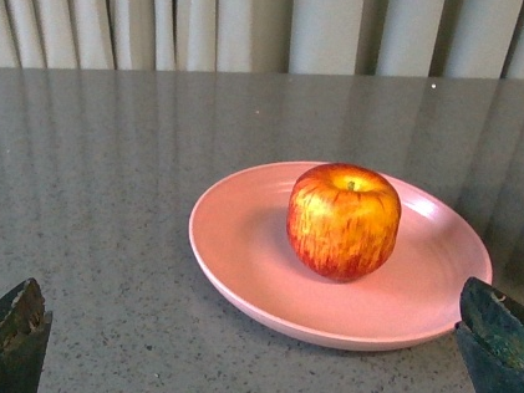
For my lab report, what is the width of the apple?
approx. 6.5 centimeters
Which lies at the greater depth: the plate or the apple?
the plate
